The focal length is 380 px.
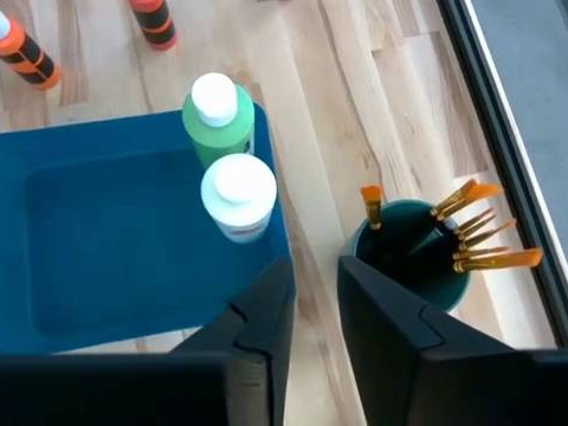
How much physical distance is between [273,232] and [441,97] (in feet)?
0.808

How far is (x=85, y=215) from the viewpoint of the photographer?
1.245ft

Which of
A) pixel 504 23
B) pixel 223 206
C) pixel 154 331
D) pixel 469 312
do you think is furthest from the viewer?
pixel 504 23

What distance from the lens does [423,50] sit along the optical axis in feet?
1.426

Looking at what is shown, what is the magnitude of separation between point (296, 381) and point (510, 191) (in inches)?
11.72

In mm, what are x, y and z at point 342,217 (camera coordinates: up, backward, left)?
(-4, -396, -60)

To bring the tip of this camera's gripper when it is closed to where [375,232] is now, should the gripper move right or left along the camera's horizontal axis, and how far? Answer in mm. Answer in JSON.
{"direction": "right", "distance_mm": 55}

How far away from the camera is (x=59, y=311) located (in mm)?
362

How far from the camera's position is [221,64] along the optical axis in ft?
1.366

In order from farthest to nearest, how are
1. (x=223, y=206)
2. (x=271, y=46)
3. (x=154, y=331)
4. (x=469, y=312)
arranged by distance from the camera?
(x=271, y=46), (x=469, y=312), (x=154, y=331), (x=223, y=206)

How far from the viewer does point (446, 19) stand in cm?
44.0

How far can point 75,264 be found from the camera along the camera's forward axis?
0.371 meters

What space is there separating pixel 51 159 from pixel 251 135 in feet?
0.739

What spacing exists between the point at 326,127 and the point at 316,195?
0.076 m

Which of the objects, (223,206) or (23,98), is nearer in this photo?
(223,206)

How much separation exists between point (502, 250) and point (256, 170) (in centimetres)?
16.3

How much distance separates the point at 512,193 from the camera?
0.403 meters

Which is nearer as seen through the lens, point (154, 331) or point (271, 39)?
point (154, 331)

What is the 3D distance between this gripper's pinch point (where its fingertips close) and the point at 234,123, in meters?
0.170

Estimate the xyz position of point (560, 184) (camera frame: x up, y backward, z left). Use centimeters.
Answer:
(10.2, -132.7, -96.8)

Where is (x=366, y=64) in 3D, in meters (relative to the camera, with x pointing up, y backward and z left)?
(0.166, -0.427, -0.092)

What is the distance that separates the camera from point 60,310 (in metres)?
0.362

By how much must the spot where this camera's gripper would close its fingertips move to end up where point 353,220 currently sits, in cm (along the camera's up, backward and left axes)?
(1.0, -28.6, -6.0)

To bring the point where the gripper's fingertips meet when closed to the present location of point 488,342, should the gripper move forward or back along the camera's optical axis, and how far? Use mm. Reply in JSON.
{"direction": "back", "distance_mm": 48}

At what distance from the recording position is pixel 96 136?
349 millimetres

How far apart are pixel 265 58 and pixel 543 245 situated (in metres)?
0.352

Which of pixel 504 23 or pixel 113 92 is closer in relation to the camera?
pixel 113 92
